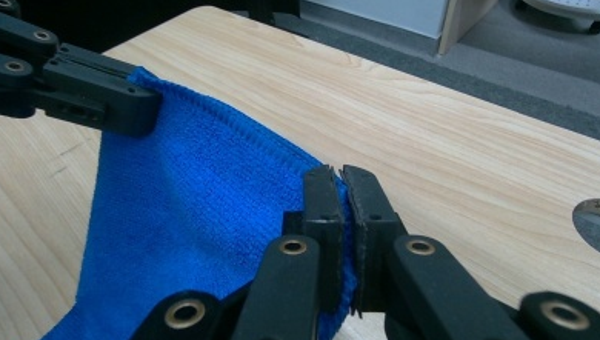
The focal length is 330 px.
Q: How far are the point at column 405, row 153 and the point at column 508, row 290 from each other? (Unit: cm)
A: 12.5 centimetres
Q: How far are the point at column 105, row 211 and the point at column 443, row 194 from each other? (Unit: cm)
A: 21.9 centimetres
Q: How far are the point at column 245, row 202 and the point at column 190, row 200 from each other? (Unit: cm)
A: 3.6 centimetres
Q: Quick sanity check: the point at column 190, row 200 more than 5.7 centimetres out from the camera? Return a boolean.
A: true
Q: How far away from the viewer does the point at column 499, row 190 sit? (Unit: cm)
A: 24.7 centimetres
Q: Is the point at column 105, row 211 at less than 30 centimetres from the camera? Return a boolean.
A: true
